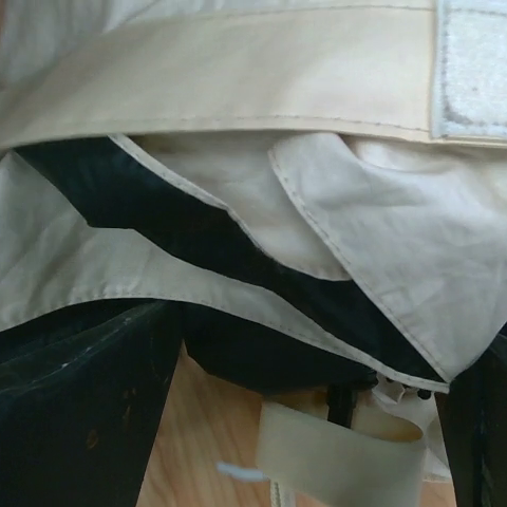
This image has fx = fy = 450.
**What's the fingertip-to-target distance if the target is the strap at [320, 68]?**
I estimate 8.5 centimeters.

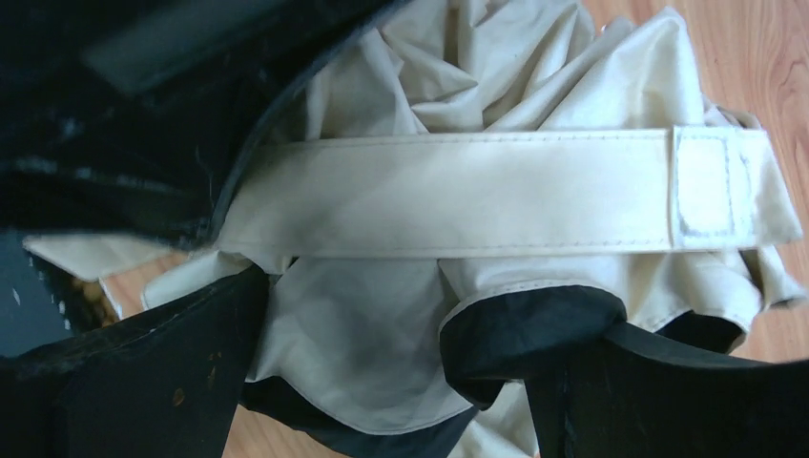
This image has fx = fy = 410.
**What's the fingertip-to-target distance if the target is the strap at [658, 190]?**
I estimate 9.0 centimeters.

